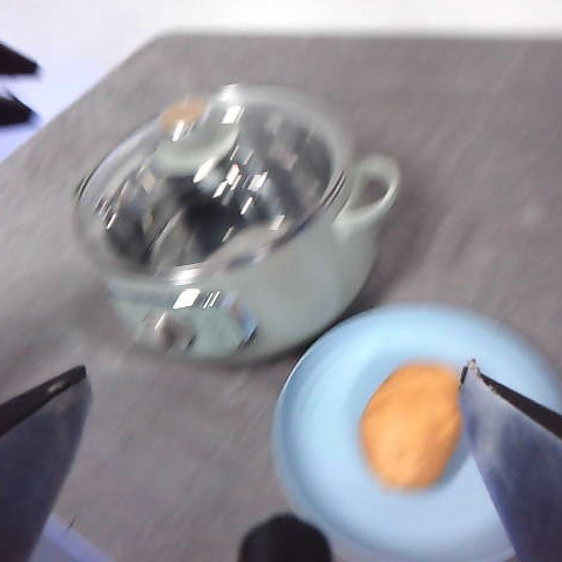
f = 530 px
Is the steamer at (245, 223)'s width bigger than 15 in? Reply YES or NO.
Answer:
NO
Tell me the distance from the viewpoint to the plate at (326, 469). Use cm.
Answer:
38.4 cm
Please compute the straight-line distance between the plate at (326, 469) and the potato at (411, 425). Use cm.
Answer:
8.2 cm
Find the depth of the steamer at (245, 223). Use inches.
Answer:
21.4 in
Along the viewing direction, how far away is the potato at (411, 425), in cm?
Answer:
33.7 cm
